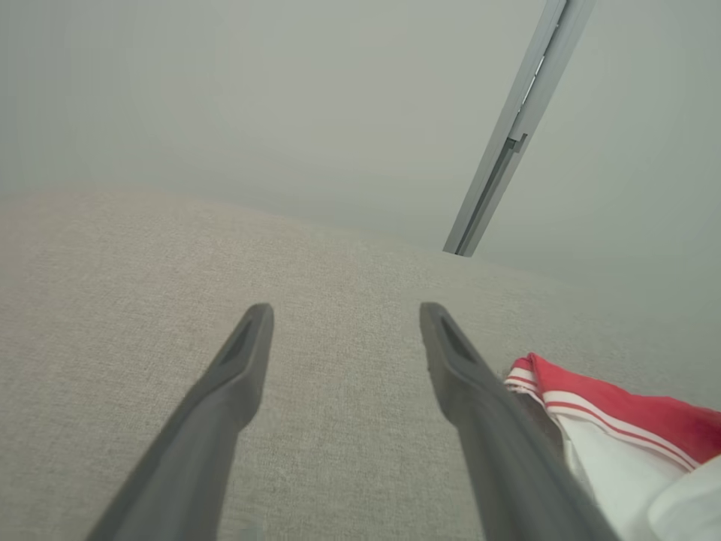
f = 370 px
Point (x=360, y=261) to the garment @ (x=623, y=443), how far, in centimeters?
24.9 cm
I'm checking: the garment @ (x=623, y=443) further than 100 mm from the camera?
yes
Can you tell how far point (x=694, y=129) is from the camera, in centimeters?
65.0 cm
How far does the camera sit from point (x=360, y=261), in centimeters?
37.8 cm
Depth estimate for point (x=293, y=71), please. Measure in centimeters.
60.3 cm
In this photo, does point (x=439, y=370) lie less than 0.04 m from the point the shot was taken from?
no
